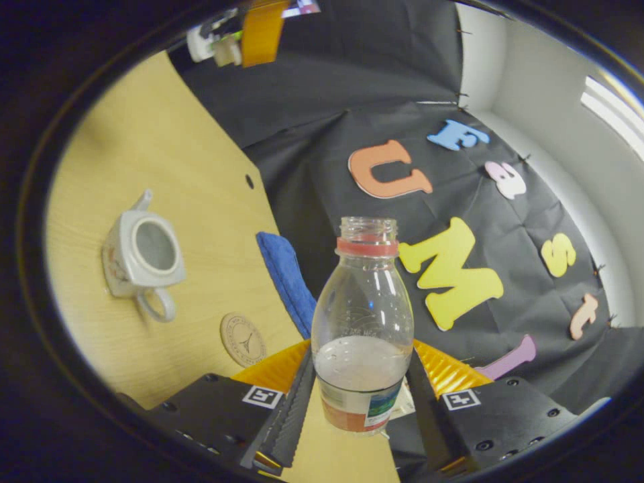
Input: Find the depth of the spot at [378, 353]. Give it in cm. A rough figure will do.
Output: 10
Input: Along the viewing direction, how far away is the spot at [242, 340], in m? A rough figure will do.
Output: 0.27
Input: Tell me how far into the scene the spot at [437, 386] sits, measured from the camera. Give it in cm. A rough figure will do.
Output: 7
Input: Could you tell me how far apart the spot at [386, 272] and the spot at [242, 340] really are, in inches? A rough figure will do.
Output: 11
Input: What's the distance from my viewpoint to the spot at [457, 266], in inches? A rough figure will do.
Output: 24
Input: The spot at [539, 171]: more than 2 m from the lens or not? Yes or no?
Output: no
